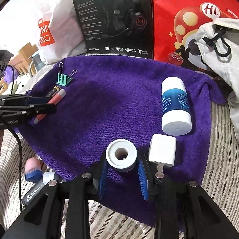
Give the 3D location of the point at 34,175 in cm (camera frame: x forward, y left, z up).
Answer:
(11.3, 12.3, -7.9)

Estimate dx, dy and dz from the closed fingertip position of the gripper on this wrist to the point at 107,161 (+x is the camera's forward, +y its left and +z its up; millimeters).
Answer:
(-26, 16, 3)

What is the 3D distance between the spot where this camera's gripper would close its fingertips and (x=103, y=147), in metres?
0.028

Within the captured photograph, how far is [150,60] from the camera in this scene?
171 millimetres

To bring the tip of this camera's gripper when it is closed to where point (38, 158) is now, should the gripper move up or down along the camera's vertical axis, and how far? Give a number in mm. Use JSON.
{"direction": "down", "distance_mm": 21}

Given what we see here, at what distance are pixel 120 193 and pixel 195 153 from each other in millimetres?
89

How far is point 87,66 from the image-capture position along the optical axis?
230mm

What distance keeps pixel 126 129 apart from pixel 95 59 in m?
0.172

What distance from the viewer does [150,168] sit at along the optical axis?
8.4cm

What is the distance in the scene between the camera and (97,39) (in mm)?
259

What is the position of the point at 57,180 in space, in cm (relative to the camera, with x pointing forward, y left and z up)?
(10.9, 7.7, -7.3)

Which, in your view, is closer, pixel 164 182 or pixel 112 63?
pixel 164 182

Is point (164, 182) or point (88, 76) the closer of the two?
point (164, 182)

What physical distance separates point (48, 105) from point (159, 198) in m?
0.199

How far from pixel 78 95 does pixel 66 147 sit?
99mm

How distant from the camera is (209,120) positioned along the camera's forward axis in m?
0.100

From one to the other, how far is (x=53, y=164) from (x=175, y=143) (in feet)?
0.424

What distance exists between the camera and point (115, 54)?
27.9 cm

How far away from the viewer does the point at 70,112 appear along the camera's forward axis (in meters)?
0.177

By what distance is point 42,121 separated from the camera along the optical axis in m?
0.180

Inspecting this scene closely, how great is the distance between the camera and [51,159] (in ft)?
0.339

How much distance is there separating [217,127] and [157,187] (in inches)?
5.69

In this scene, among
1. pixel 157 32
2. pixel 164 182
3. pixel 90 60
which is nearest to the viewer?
pixel 164 182

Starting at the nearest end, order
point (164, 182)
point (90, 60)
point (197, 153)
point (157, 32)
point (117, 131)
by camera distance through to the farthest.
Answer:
1. point (164, 182)
2. point (197, 153)
3. point (117, 131)
4. point (157, 32)
5. point (90, 60)

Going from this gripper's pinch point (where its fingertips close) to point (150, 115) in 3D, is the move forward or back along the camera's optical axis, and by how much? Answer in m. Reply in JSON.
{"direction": "forward", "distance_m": 0.023}

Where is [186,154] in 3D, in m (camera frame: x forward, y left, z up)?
(0.111, -0.079, -0.041)

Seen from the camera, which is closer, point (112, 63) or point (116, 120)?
point (116, 120)
